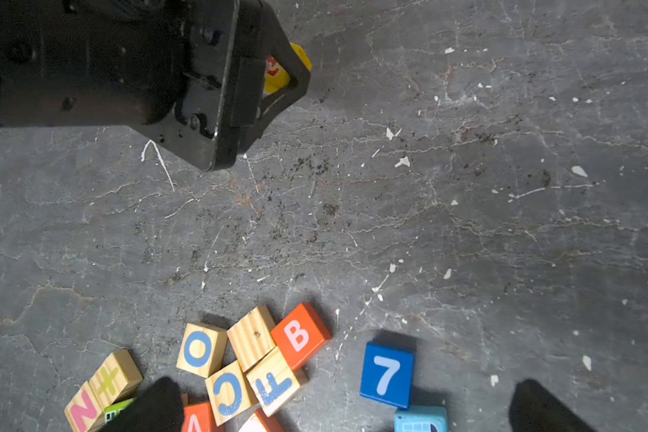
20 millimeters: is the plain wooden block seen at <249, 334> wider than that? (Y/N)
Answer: Y.
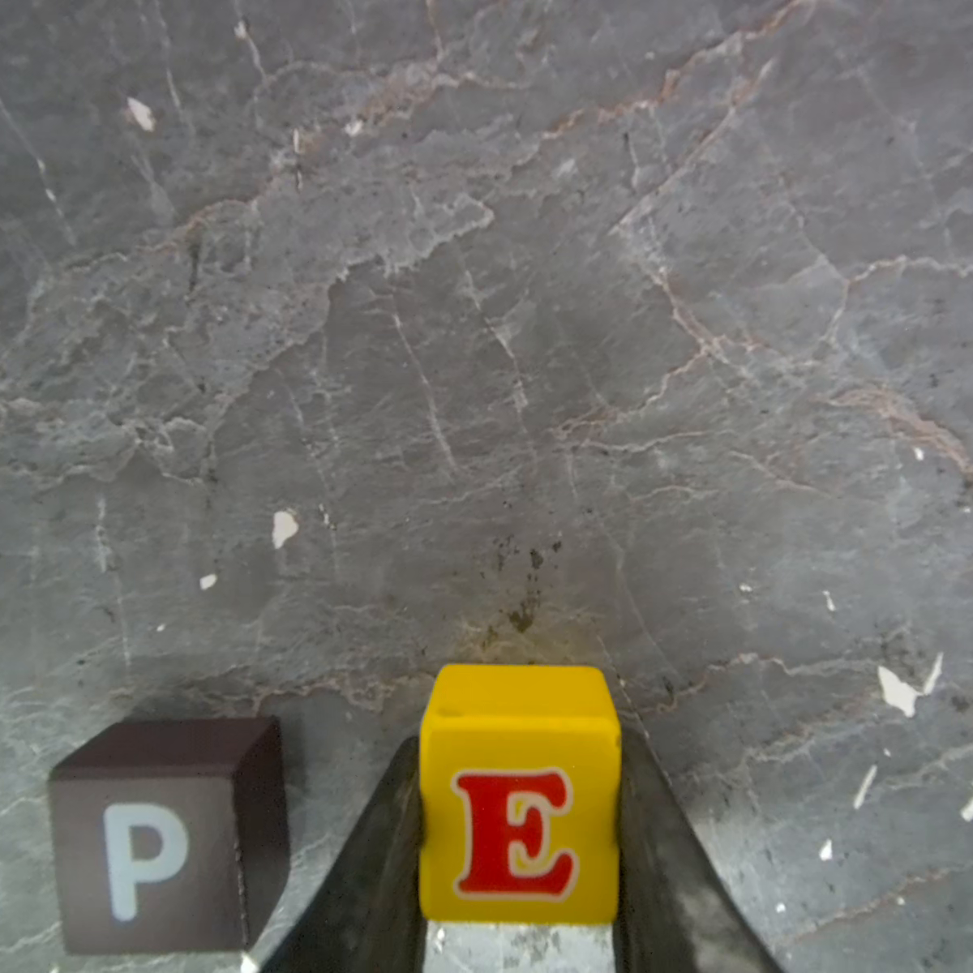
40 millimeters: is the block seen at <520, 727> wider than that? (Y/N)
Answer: N.
